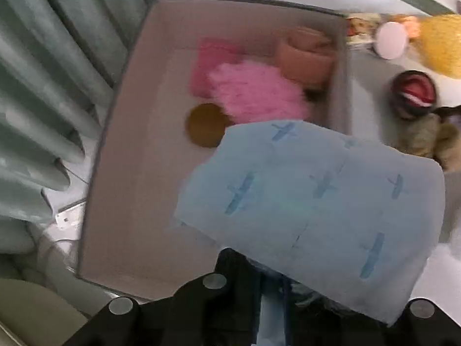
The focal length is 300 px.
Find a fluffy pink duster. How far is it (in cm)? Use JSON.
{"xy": [251, 91], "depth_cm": 27.9}
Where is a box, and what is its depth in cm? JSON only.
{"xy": [133, 251], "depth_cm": 28.3}
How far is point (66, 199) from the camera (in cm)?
80.4
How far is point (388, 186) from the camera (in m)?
0.09
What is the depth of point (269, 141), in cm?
9.4
